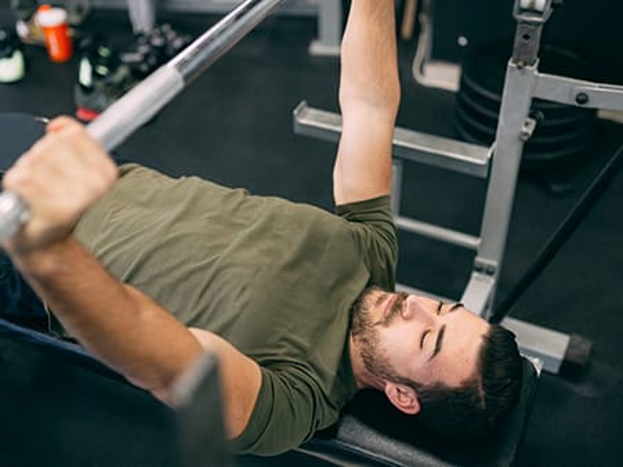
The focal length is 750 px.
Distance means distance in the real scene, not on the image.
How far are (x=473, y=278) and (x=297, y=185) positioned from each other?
38.3 inches

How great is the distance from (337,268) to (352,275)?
47 mm

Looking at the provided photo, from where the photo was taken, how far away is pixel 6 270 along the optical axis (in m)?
1.69

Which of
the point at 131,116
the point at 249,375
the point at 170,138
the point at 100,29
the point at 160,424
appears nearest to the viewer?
the point at 131,116

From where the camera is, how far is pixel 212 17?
157 inches

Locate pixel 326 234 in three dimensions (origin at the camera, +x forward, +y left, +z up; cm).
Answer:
(165, -3, 0)

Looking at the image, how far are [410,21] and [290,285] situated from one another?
247 centimetres

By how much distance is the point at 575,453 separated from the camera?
2032 millimetres

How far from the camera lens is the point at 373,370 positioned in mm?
1554

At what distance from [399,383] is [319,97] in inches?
81.9

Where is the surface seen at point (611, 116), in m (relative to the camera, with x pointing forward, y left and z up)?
(3.22, -1.27, 0.49)

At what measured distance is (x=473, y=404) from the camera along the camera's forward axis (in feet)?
4.90

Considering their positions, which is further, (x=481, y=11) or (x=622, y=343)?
(x=481, y=11)

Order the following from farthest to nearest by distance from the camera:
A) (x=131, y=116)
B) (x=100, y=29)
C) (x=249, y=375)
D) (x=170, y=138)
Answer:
(x=100, y=29) > (x=170, y=138) > (x=249, y=375) > (x=131, y=116)

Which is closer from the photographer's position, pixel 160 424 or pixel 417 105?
pixel 160 424

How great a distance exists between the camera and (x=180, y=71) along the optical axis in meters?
1.10

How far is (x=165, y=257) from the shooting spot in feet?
5.34

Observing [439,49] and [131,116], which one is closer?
[131,116]

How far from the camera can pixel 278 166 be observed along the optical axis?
303cm

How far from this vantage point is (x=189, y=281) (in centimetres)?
158

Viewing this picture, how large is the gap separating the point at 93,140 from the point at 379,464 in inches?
36.3

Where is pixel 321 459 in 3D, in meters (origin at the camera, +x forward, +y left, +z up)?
(1.55, -0.02, -0.46)

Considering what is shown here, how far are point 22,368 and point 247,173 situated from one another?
45.9 inches
